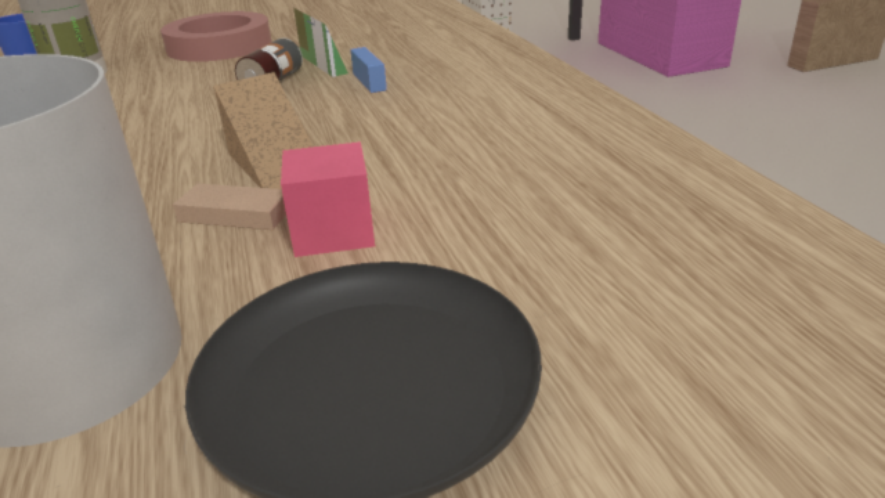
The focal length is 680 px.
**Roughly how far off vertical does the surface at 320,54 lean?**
About 0 degrees

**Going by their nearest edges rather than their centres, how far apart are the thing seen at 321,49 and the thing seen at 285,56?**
About 0.02 metres

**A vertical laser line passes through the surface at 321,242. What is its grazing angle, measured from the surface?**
About 0 degrees

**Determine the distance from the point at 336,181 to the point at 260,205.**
About 0.07 metres

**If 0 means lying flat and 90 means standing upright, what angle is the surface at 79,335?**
About 89 degrees

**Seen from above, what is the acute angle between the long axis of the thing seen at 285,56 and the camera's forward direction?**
About 21 degrees

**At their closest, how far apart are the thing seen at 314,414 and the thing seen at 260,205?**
About 0.08 metres

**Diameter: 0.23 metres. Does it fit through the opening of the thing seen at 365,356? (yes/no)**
No

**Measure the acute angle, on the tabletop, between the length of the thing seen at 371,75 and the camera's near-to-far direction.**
About 20 degrees

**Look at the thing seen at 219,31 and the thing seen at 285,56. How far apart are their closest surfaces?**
About 0.07 metres

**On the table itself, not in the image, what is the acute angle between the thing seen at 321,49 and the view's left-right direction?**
About 60 degrees

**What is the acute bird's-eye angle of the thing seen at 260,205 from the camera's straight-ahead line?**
About 75 degrees

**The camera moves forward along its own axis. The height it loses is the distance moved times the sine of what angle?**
About 32 degrees

